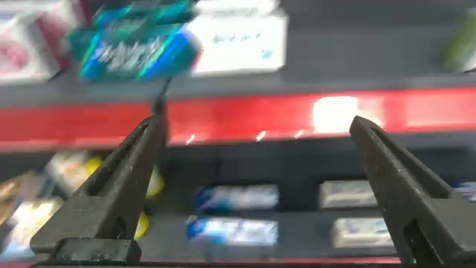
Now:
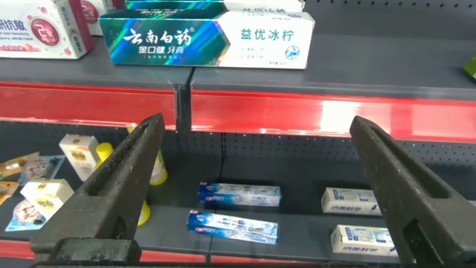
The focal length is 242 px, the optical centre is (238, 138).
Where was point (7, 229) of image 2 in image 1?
[3, 253]
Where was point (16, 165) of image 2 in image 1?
[13, 185]
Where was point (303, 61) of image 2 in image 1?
[278, 60]
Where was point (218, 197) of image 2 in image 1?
[216, 200]
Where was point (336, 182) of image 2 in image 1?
[333, 175]
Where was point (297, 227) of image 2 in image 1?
[298, 224]
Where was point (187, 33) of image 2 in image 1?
[159, 41]
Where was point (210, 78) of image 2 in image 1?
[186, 86]
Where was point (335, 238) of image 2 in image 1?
[335, 233]
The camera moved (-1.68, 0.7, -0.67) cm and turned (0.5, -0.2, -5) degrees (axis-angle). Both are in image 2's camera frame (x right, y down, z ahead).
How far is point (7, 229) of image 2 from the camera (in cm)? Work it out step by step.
Same point in image 1: (3, 253)
Lens distortion: too large to triangulate
Depth by eye ≈ 49.9 cm
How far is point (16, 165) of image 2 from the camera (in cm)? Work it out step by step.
Same point in image 1: (13, 185)
Lens distortion: too large to triangulate
Depth by eye ≈ 66.5 cm
